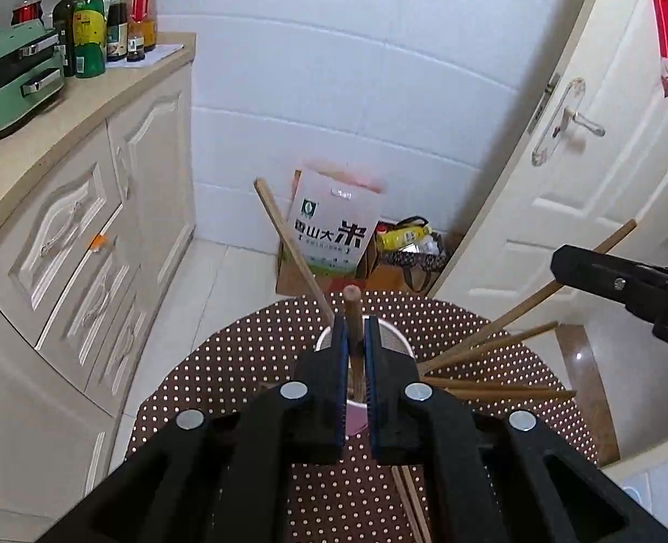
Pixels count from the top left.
[INFO] nearer item, the spot at 257,517 vs the spot at 228,211: The spot at 257,517.
[INFO] depth to the round wooden chopstick at 353,310: 12 cm.
[INFO] the spot at 69,286 or the spot at 510,418 farther away: The spot at 69,286.
